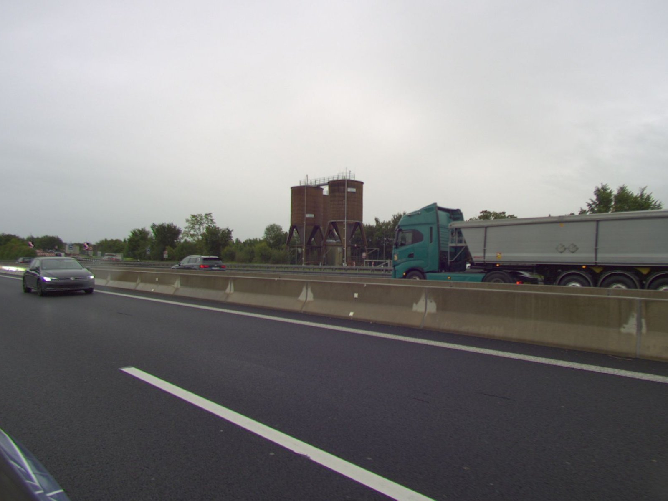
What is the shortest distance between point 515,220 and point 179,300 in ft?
40.7

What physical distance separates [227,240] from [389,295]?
75109mm

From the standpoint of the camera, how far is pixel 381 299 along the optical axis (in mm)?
8868

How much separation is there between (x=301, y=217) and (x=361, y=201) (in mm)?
12569

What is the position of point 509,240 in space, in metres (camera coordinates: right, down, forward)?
(7.68, -0.43, 17.87)

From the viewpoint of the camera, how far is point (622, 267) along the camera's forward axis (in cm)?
1337

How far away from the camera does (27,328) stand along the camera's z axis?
357 inches

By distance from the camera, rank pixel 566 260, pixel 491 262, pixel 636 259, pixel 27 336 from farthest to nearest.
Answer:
pixel 491 262 → pixel 566 260 → pixel 636 259 → pixel 27 336

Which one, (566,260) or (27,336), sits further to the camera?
(566,260)

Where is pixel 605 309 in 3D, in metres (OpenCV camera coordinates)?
(4.02, 0.86, 6.02)

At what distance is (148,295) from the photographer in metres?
16.2

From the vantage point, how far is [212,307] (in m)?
12.2

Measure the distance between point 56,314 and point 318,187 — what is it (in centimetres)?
7001

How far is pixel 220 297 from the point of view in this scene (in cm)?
1315

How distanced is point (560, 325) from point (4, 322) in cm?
1165

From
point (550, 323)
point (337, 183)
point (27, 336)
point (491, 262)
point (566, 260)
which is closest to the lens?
point (550, 323)

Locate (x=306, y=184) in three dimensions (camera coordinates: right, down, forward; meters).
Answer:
(-5.29, -12.26, 80.09)

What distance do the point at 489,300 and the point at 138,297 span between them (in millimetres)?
12999

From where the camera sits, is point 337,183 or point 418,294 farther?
point 337,183

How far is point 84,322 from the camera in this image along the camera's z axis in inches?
385

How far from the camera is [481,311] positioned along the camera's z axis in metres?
7.35

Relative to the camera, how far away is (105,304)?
43.9 feet

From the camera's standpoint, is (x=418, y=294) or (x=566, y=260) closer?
(x=418, y=294)
